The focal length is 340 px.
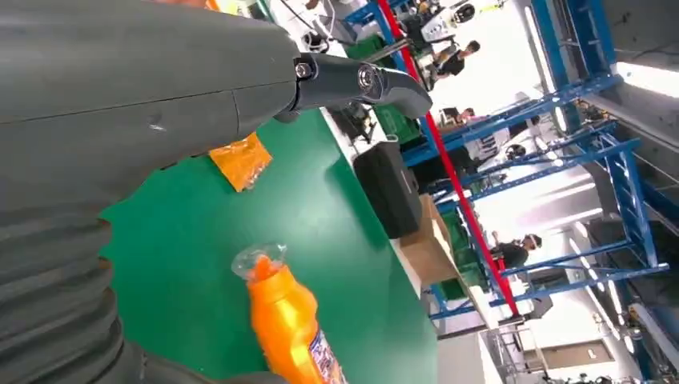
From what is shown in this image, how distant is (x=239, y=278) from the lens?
42.7cm

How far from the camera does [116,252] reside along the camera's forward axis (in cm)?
30.6

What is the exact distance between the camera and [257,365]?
39.6 centimetres

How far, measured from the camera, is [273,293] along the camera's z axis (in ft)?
1.227
